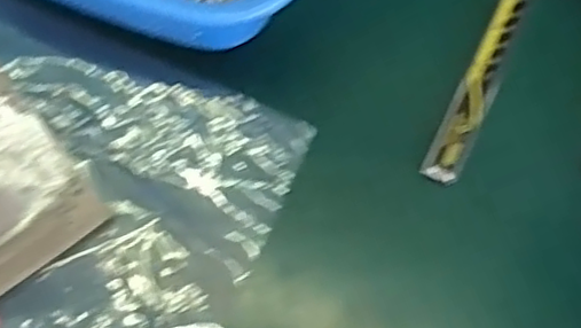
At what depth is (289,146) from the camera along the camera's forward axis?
38.7 cm

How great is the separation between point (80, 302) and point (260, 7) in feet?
0.54

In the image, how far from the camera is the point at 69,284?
0.35 m

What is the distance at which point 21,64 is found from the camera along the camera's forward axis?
1.260 ft

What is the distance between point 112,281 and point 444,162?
0.18 metres

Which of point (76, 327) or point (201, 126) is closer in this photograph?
point (76, 327)

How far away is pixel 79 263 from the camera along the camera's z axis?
35.7cm

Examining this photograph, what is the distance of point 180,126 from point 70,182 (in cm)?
6.3

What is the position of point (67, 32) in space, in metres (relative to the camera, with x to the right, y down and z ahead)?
(-0.118, -0.070, 0.390)

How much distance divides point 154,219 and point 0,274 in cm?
7.8

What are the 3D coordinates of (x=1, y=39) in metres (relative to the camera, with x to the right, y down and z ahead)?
(-0.152, -0.066, 0.386)

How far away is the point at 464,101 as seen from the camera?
0.40 m

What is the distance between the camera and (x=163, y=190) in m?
0.37

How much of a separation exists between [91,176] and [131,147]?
25 millimetres

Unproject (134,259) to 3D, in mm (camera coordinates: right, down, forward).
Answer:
(-77, 47, 361)

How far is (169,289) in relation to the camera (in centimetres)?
35.7

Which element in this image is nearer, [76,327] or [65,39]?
[76,327]

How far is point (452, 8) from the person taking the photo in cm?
43.5

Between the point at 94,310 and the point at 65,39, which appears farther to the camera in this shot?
the point at 65,39

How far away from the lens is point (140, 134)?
14.99 inches

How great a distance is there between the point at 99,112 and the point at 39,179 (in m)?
0.05
